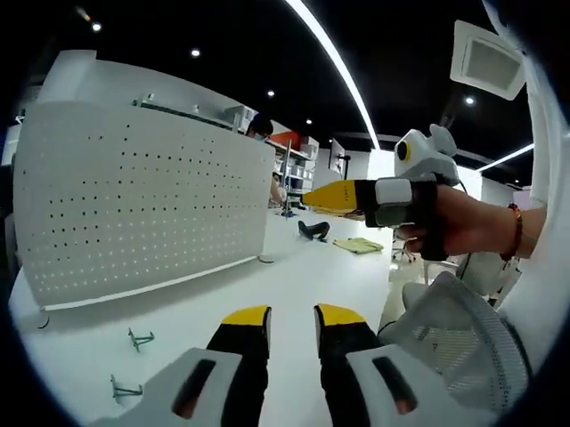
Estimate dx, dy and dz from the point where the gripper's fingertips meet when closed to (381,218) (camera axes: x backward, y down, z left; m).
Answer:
(-0.033, -0.050, -0.087)

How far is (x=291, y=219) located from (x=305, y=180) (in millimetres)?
3574

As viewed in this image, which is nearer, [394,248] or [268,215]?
[268,215]

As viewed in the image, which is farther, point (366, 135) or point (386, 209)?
point (366, 135)

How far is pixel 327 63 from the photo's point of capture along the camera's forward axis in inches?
82.23

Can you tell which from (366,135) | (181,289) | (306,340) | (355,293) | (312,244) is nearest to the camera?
(306,340)

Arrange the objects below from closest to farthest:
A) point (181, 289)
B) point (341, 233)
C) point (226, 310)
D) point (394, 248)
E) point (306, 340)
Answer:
1. point (306, 340)
2. point (226, 310)
3. point (181, 289)
4. point (341, 233)
5. point (394, 248)

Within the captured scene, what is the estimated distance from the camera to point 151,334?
7.79 inches

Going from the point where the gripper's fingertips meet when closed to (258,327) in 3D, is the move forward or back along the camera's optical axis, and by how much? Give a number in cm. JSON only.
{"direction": "back", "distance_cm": 4.3}

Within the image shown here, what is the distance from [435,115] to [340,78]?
2.108 m

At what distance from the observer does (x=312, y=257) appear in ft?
2.305

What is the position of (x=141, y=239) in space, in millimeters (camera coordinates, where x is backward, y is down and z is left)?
(-287, 43, 293)

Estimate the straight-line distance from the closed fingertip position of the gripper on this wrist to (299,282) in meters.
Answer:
0.391

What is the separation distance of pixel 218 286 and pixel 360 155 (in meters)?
5.906

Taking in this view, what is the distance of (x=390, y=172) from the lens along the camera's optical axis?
4869 millimetres

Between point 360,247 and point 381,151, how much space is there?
5313 millimetres

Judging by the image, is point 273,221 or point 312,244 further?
point 273,221

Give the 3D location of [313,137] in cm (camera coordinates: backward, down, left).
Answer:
(-539.1, -247.3, -73.3)

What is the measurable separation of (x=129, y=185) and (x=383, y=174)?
5773 mm

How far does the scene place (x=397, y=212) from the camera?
5.96 inches

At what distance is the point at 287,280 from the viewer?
49.6 cm

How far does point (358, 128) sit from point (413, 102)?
6.597ft

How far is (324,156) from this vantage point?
5.673m

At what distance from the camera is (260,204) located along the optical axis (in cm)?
58.5

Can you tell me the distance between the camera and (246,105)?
10.792 feet

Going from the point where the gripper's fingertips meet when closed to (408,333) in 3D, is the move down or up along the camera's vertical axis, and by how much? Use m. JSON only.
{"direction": "down", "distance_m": 0.141}

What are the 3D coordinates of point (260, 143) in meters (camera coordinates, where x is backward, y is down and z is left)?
(-0.522, -0.219, 0.085)
